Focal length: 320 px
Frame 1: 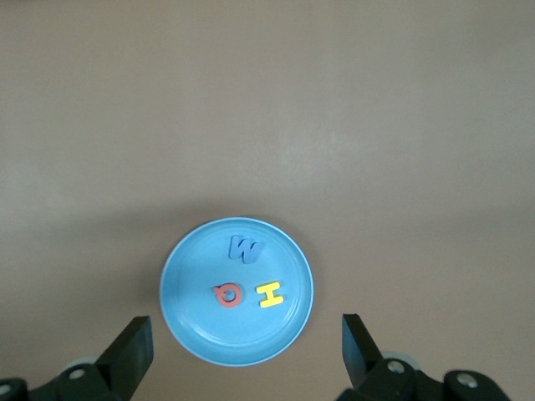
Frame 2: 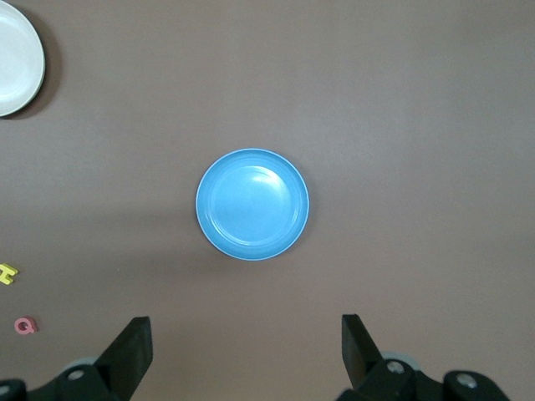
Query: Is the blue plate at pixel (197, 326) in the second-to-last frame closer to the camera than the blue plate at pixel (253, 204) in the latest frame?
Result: yes
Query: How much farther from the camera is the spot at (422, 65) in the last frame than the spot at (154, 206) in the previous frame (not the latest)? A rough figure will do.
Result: 135 mm
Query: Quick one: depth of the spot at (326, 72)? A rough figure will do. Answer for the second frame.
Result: approximately 567 mm
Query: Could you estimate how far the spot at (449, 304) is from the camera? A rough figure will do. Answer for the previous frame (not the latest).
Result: approximately 460 mm
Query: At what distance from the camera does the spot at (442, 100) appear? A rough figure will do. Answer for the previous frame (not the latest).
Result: approximately 444 mm
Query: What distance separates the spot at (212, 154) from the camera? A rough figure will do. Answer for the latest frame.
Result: approximately 582 mm
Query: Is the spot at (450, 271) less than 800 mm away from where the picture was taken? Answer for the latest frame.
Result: yes
